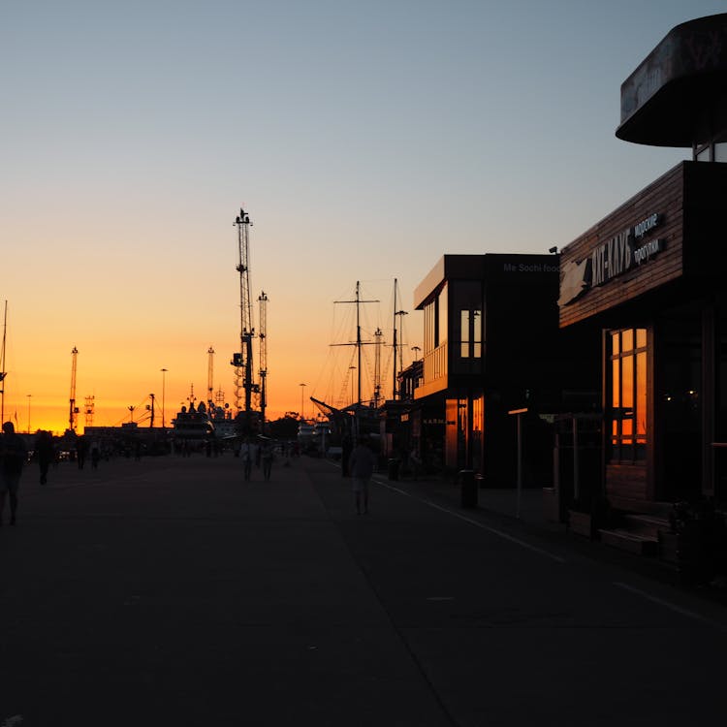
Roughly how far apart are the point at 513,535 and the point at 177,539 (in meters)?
6.04

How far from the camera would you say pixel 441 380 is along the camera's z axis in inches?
1745

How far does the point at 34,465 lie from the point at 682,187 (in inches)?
2333

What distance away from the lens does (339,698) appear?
733 cm

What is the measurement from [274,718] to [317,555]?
30.2ft

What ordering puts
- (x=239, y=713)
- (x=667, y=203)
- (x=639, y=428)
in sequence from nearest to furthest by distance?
(x=239, y=713)
(x=667, y=203)
(x=639, y=428)

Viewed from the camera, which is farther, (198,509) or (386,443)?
(386,443)

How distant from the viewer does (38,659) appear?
27.7ft

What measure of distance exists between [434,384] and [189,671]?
38615 mm

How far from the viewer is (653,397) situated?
63.4 ft

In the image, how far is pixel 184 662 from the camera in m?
8.39

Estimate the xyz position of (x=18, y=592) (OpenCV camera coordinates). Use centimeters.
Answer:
(-352, 234, 1178)

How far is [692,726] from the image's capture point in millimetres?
6688

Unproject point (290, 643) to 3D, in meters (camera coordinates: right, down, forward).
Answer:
(-0.58, 2.23, 9.20)

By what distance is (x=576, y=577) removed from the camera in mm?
14008

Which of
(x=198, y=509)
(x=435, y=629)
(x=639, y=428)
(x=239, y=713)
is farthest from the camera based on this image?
(x=198, y=509)

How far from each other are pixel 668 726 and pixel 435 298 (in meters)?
41.4

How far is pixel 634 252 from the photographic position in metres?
17.9

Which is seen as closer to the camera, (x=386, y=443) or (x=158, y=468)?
(x=158, y=468)

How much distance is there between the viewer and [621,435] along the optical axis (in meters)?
21.5

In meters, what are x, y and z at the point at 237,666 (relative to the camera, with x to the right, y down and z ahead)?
(-0.91, 2.17, 8.27)

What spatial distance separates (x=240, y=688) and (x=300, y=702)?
0.53 meters

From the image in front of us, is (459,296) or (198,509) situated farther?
(459,296)
